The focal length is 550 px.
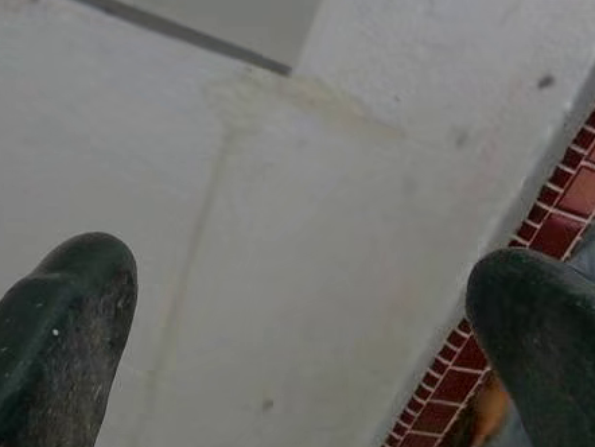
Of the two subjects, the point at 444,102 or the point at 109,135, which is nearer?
the point at 109,135

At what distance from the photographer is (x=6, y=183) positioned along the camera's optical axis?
0.475 metres

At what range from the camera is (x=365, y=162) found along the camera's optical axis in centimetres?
54.9

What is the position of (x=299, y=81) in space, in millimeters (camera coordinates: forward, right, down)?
(491, 2, -127)

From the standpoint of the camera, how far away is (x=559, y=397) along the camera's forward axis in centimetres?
7.9

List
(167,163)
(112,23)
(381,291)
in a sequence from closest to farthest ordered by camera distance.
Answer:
(112,23)
(167,163)
(381,291)

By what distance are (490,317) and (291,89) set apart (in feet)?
1.381

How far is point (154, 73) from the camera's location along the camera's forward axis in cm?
45.7

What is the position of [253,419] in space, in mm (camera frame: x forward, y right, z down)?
(690, -55, 244)

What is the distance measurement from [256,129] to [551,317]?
0.440 meters

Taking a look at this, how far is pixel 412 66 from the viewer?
20.17 inches

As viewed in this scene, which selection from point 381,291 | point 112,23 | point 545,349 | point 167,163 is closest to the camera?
point 545,349

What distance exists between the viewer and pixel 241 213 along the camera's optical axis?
0.543 meters

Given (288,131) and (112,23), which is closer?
(112,23)

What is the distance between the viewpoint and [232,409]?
2.209ft

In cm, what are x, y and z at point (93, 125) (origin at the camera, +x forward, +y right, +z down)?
(46.8, -17.7, -8.5)

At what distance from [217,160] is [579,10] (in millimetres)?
366

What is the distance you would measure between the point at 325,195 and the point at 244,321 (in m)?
0.169

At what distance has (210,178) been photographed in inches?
20.35

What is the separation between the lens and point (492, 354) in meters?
0.098

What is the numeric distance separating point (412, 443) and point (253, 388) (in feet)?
0.746

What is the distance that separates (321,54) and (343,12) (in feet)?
0.128

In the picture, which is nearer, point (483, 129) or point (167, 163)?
point (167, 163)
